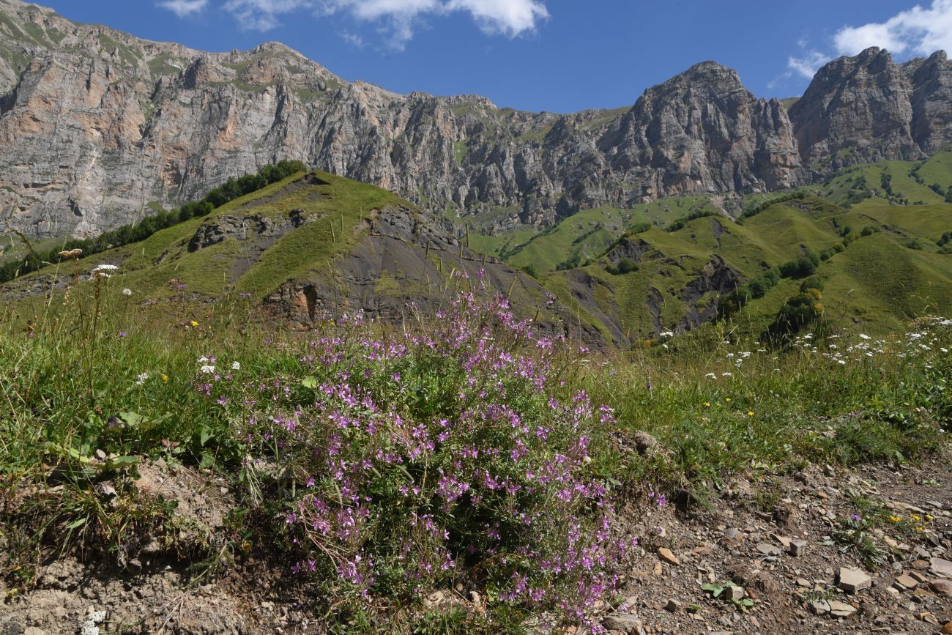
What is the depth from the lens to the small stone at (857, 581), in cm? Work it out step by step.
Edge pixels: (838, 580), (872, 580)
True size across the line of sight ≈ 22.9 cm
Size in pixels = 872 − 838 = 34 px
Focal length ≈ 480 px
Depth = focal length × true size / size in pixels = 480 × 22.9 / 34 = 323.3 cm
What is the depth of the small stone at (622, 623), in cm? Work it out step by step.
Edge pixels: (602, 619), (642, 625)
True size across the line of sight ≈ 24.1 cm
Size in pixels = √((642 − 602)² + (625 − 619)²) = 40 px
Depth = focal length × true size / size in pixels = 480 × 24.1 / 40 = 289.2 cm
